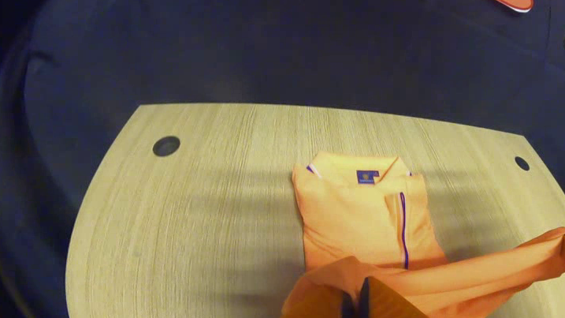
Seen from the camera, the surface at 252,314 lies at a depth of 25.2 cm.
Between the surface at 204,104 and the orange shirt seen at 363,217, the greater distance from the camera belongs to the surface at 204,104.
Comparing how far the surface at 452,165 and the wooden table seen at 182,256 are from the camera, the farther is the surface at 452,165.
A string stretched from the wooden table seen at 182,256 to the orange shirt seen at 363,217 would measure 27.5 cm.
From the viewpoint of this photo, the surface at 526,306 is 18.3 cm away.
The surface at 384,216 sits 34.3 cm from the camera.
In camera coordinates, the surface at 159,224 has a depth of 34.9 cm.
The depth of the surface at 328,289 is 12.1 cm.
